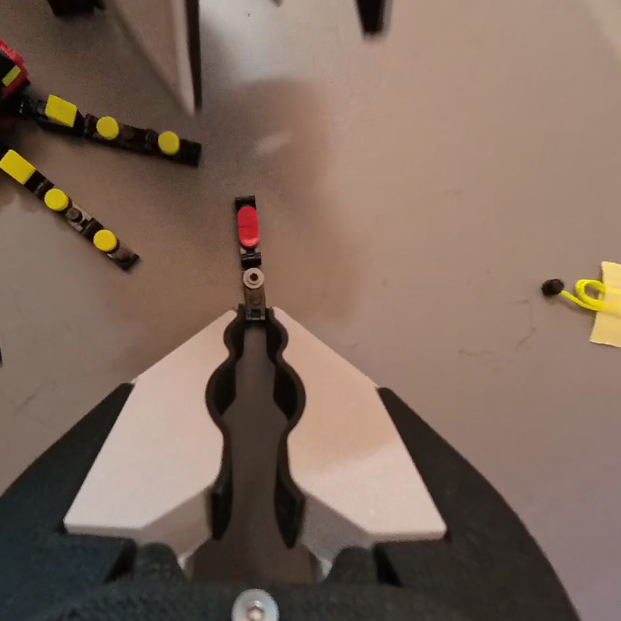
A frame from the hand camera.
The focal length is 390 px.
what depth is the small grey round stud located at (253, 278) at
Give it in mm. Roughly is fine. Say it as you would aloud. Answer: One hundred fifty-three millimetres
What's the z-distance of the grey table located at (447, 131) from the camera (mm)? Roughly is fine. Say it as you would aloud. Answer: One hundred eighty-three millimetres
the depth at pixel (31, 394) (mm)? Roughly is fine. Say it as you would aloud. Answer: One hundred thirty-five millimetres
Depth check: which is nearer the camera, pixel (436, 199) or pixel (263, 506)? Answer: Pixel (263, 506)
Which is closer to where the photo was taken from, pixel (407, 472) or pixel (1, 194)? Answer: Pixel (407, 472)
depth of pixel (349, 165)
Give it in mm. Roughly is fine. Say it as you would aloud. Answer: One hundred seventy-three millimetres
